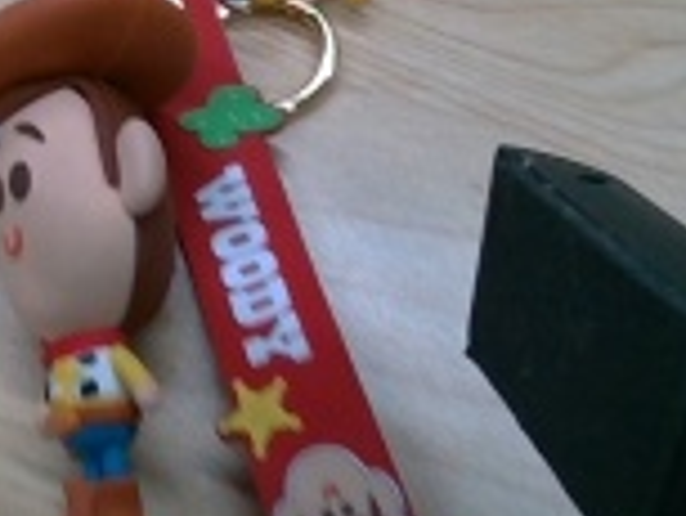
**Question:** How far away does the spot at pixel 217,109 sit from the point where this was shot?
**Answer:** 14.6 centimeters

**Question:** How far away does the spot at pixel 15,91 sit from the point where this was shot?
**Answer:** 12.4 centimeters

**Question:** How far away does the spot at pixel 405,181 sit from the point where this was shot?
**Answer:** 15.2 centimeters

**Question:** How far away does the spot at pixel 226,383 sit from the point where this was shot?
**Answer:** 12.8 centimeters

